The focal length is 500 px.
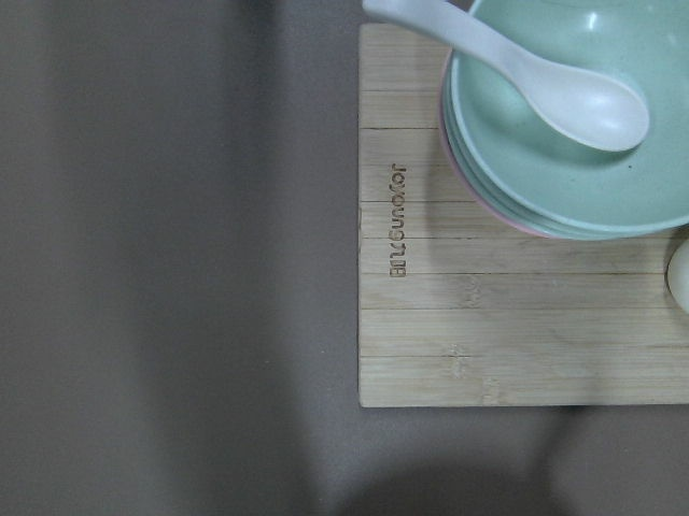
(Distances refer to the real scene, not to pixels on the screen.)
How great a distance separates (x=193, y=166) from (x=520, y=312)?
23.1 cm

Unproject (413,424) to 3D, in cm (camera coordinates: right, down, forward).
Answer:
(4.6, 11.2, 33.3)

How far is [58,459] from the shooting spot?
0.33 m

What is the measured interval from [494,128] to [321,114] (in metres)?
0.12

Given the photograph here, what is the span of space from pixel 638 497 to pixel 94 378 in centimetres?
37.7

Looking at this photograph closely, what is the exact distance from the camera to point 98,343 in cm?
32.8

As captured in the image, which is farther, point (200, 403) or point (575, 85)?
point (200, 403)

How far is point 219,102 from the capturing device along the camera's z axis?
0.32 meters

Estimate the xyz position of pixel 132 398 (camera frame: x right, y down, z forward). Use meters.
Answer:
(-0.142, 0.095, 0.331)

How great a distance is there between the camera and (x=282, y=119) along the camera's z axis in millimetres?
318

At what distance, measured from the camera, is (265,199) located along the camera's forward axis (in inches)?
12.65

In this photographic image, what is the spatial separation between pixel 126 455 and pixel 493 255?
0.910 ft

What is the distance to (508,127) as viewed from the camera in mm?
256

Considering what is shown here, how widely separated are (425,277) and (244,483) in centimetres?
18.5

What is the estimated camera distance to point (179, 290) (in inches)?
12.83

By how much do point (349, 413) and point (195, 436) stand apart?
0.10 meters

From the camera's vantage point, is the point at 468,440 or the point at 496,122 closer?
the point at 496,122

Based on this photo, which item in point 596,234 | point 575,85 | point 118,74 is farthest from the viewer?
point 118,74

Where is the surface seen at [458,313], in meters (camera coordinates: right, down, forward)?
(0.072, 0.037, 0.321)

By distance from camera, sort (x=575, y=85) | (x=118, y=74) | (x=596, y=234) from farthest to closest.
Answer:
1. (x=118, y=74)
2. (x=575, y=85)
3. (x=596, y=234)

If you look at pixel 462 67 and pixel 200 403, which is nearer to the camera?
pixel 462 67

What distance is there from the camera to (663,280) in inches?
12.65

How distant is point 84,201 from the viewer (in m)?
0.32
